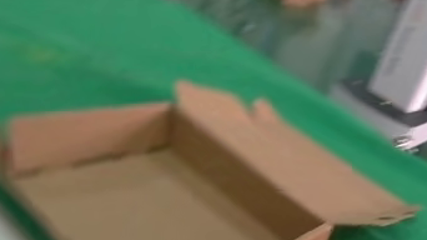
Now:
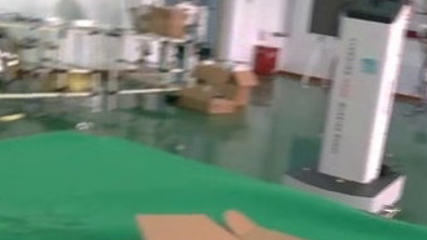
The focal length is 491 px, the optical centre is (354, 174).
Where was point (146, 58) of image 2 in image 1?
out of view
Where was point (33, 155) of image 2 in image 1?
[107, 3]
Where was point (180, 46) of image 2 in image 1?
out of view
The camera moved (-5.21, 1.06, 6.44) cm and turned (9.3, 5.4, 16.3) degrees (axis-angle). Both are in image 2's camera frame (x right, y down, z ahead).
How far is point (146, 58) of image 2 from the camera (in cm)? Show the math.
Match in image 1: out of view, so can't triangulate
Depth ≈ 514.7 cm
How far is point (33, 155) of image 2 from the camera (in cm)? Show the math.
Match in image 1: (107, 3)
Lens distortion: too large to triangulate
Depth ≈ 79.0 cm
